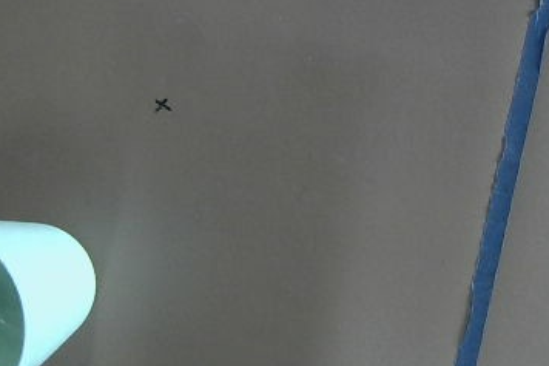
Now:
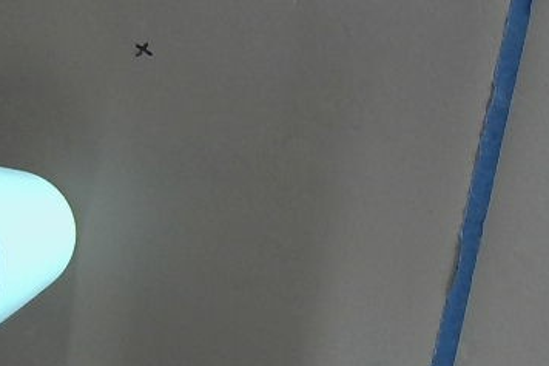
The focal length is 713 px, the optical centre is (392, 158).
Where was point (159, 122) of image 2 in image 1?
[178, 176]
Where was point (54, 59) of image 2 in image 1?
[76, 114]
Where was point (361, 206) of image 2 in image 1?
[375, 257]
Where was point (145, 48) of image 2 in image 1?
[164, 103]
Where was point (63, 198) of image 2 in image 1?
[84, 250]
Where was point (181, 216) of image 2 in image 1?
[198, 268]
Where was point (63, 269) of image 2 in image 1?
[84, 320]
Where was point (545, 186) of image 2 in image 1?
out of view
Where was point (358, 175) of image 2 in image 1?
[372, 227]
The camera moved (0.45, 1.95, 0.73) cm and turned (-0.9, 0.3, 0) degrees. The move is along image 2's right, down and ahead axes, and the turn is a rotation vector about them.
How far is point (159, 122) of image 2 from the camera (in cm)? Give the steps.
Match in image 1: (178, 176)
Lens distortion: small
Corrected for the turn = (178, 176) rotated by (0.9, -0.3, 0) degrees = (174, 165)
Parallax in y = 165 - 122 = 43 px
Pixels from centre = 165 - 158 = 7 px
Depth = (focal length · move down - pixels from centre · move ahead) / parallax = (713 · 1.95 - 7 · 0.73) / 43 = (1390.35 - 5.11) / 43 = 1385.24 / 43 = 32.2 cm
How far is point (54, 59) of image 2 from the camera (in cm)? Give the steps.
Match in image 1: (76, 114)
Lens distortion: small
Corrected for the turn = (76, 114) rotated by (0.9, -0.3, 0) degrees = (71, 103)
Parallax in y = 103 - 59 = 44 px
Pixels from centre = 103 - 158 = -55 px
Depth = (focal length · move down - pixels from centre · move ahead) / parallax = (713 · 1.95 - (-55) · 0.73) / 44 = (1390.35 - (-40.15)) / 44 = 1430.5 / 44 = 32.5 cm
